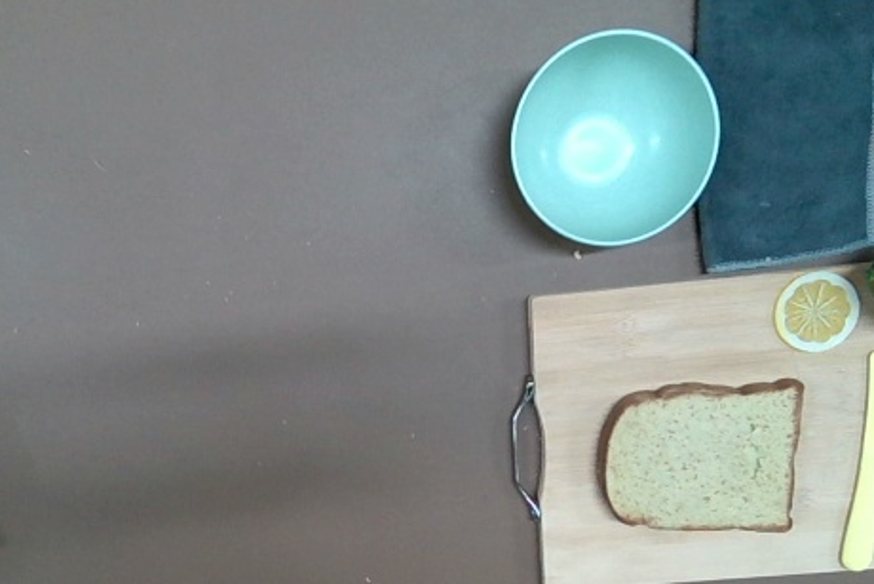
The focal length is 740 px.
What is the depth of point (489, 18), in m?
0.507
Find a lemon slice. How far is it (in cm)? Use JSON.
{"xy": [817, 305], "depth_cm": 52.9}
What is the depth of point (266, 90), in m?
0.524
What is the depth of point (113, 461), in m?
0.593
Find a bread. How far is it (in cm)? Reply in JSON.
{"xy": [696, 457], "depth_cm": 55.3}
